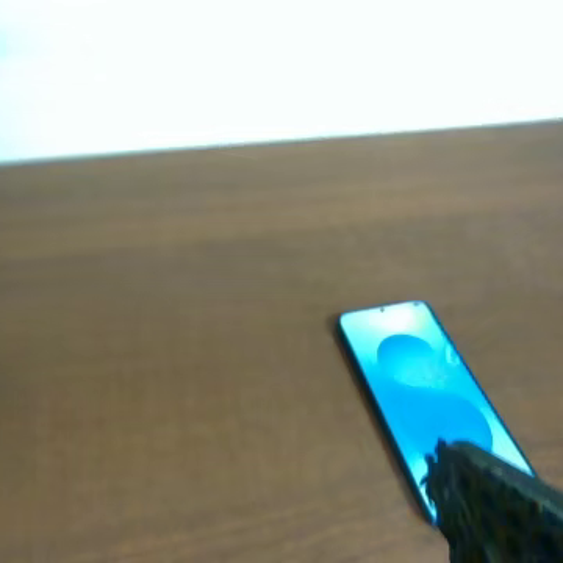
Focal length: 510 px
- lateral correction for the phone: Right.
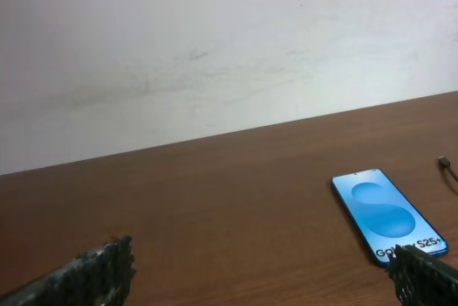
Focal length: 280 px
- lateral correction for the phone: Right.
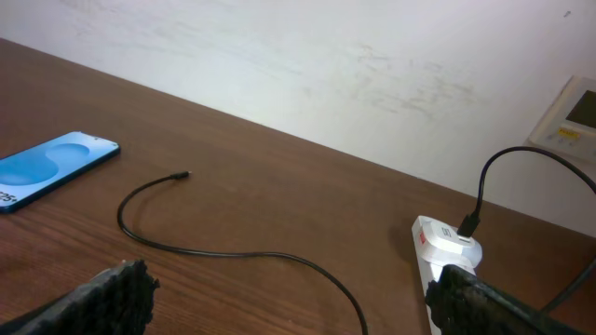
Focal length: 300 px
- lateral correction for the phone: Left.
